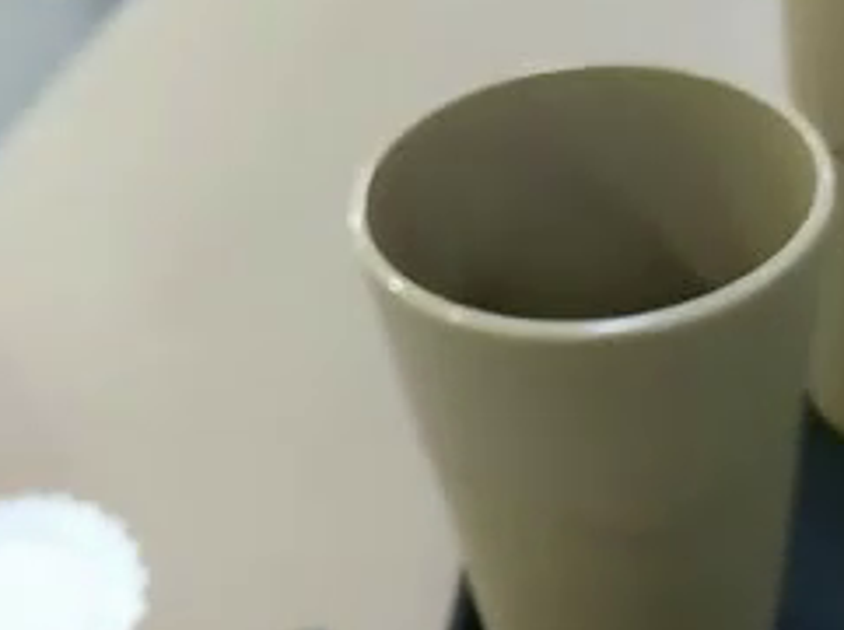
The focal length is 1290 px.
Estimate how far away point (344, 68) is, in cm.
61.2
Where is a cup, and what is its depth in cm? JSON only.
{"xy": [590, 239], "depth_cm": 28.1}
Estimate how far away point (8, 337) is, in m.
0.47
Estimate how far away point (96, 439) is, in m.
0.42
